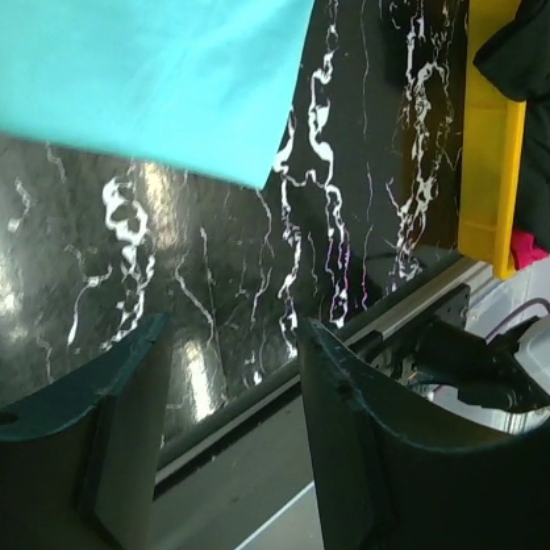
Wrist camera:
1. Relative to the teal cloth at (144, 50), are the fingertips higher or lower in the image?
lower
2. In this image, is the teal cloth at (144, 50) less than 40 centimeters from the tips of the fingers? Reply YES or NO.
YES
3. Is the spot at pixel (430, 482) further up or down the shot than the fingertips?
down
